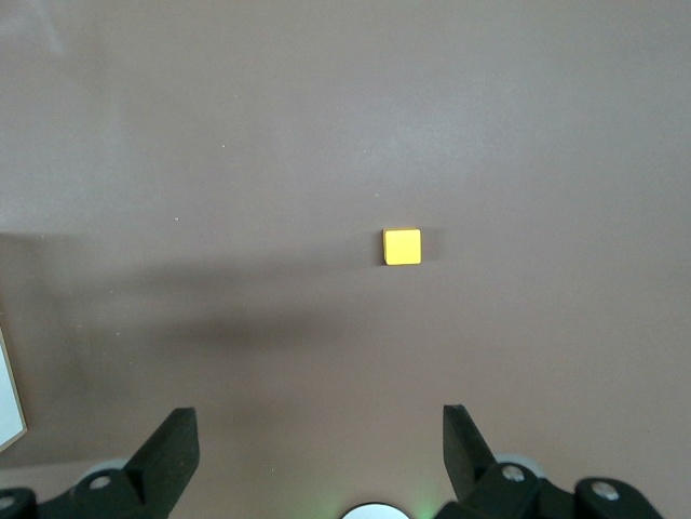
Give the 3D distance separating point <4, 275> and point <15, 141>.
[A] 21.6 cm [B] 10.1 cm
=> A
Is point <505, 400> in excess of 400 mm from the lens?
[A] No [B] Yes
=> B
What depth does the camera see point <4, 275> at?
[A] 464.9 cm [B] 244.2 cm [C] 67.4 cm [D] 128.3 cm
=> C
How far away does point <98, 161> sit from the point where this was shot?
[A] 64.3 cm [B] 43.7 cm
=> A
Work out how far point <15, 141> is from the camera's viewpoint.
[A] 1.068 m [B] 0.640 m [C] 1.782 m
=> B
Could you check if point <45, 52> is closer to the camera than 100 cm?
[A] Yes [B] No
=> A
